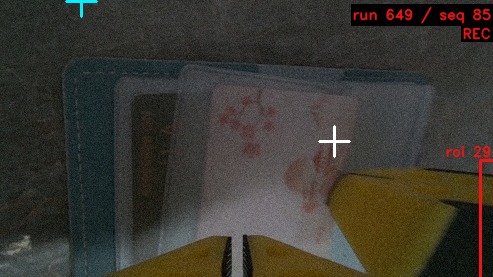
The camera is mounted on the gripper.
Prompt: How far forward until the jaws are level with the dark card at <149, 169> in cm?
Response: Around 1.4 centimetres

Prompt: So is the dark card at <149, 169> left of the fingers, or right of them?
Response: Left

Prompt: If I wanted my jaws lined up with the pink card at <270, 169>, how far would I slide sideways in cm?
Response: Right by 1.2 centimetres

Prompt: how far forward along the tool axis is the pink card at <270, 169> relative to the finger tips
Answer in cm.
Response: Around 2.9 centimetres

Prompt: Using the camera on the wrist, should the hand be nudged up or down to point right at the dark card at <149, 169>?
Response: Up

